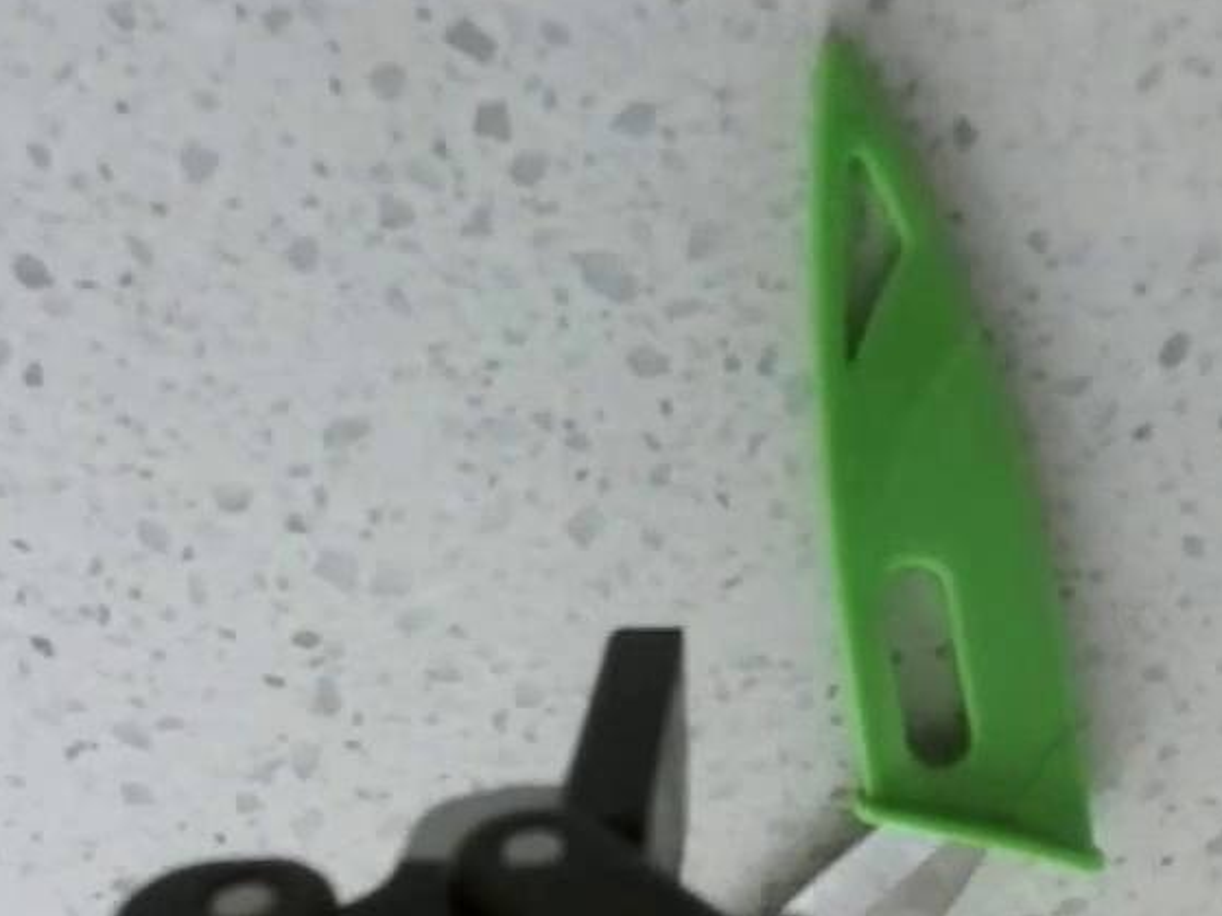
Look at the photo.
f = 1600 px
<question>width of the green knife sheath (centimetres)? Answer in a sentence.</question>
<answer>A gripper closing on the green knife sheath needs an opening of about 2.4 centimeters.</answer>
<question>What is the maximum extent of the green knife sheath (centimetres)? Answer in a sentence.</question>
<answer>In real life, the green knife sheath is about 8.9 centimeters long.</answer>
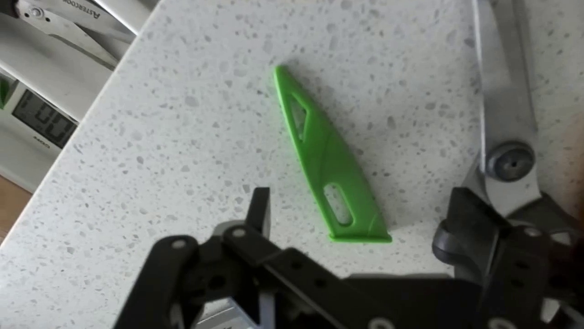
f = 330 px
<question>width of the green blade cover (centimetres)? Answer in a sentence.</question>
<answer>A gripper closing on the green blade cover needs an opening of about 2.4 centimeters.</answer>
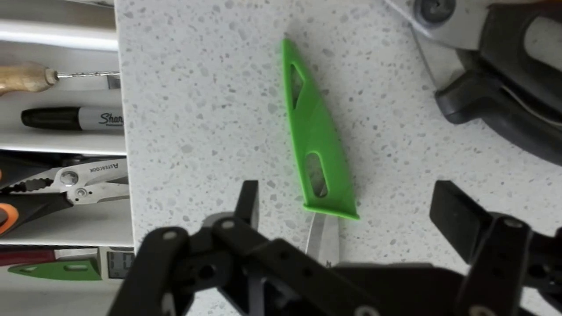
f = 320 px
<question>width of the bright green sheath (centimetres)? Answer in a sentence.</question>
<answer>A gripper closing on the bright green sheath needs an opening of about 2.5 centimeters.</answer>
